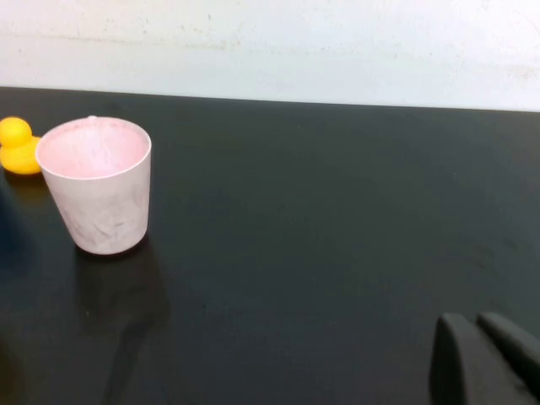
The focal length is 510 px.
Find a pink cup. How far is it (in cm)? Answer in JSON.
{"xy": [99, 186], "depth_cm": 37.0}
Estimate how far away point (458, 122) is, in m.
0.648
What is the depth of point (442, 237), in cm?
47.6
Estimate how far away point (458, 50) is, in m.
0.643
